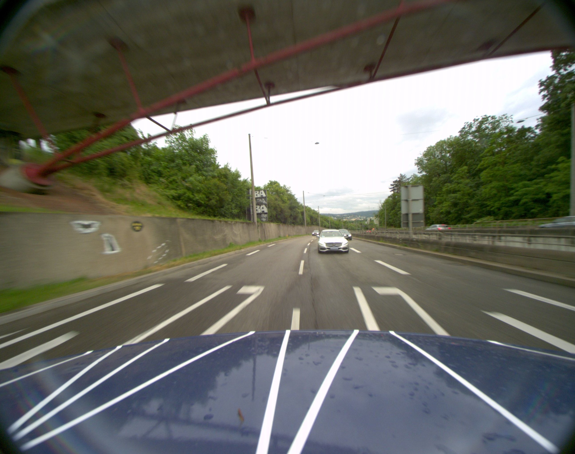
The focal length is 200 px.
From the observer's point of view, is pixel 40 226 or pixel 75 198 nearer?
pixel 40 226

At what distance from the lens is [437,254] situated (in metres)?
10.4

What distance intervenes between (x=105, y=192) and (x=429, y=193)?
56663 millimetres

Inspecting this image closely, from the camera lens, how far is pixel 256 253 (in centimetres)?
1360

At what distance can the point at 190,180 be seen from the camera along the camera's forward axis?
49.1 feet

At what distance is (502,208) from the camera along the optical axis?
26833 mm

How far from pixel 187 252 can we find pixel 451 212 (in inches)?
1835

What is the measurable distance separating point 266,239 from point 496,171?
108 feet

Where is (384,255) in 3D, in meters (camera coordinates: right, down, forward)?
(5.56, 1.54, 11.77)

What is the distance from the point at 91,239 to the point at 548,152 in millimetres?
44050

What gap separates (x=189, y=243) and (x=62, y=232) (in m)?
5.28

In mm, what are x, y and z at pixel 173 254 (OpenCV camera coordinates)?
(-5423, 1185, 9477)

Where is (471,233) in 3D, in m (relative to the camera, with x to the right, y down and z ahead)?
(17.84, 0.39, 19.72)

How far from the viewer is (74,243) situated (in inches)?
227

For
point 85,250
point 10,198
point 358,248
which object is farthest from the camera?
point 358,248

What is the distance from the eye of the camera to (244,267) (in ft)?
28.7

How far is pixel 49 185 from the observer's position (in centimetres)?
721

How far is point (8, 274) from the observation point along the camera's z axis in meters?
4.48

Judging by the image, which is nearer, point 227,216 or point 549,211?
point 227,216

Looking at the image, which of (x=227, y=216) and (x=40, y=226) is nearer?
(x=40, y=226)

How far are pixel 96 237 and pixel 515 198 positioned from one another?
38.6m

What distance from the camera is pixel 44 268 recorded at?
508 centimetres

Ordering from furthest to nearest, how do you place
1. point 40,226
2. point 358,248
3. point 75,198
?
point 358,248 → point 75,198 → point 40,226
